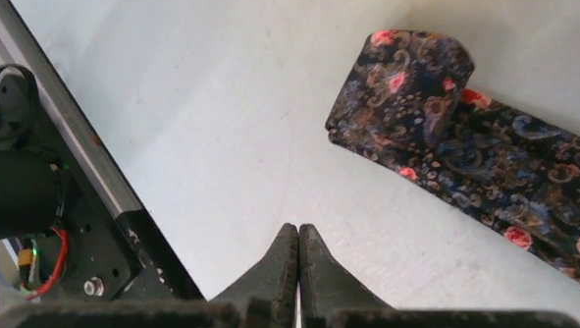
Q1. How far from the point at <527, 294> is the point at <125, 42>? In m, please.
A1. 0.290 metres

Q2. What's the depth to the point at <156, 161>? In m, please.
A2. 0.289 metres

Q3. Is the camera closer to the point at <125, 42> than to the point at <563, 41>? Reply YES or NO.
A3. NO

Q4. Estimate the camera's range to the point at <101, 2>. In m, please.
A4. 0.310 metres

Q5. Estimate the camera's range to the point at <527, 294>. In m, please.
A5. 0.193 metres

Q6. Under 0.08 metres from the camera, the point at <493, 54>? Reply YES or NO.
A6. NO

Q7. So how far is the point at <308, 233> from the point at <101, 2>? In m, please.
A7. 0.264 metres

